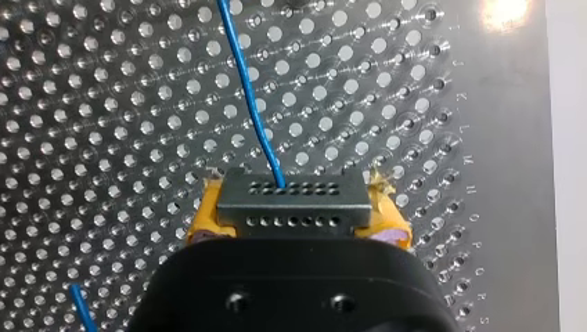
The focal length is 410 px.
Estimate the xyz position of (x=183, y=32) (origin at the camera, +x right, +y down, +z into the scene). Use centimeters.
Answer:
(-6.9, -8.8, 26.3)

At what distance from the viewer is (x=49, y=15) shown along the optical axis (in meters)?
0.27

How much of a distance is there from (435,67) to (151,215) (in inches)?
8.66

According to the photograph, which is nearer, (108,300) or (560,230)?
(560,230)

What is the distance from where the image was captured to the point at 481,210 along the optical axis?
0.27 m

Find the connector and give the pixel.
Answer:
[291, 195]

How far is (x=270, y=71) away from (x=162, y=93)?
0.247ft

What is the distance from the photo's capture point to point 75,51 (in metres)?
0.28

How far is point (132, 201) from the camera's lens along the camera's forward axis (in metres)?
0.31

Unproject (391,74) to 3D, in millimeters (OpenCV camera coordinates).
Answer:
(61, -60, 254)

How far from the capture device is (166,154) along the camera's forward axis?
0.29m

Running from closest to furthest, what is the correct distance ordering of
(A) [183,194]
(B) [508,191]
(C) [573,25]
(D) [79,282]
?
(C) [573,25], (B) [508,191], (A) [183,194], (D) [79,282]

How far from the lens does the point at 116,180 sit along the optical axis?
0.30 m

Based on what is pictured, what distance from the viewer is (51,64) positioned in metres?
0.28

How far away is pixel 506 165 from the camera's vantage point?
0.26 meters

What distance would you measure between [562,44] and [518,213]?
0.11 metres

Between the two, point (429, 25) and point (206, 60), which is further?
point (206, 60)

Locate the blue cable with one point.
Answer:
(249,104)
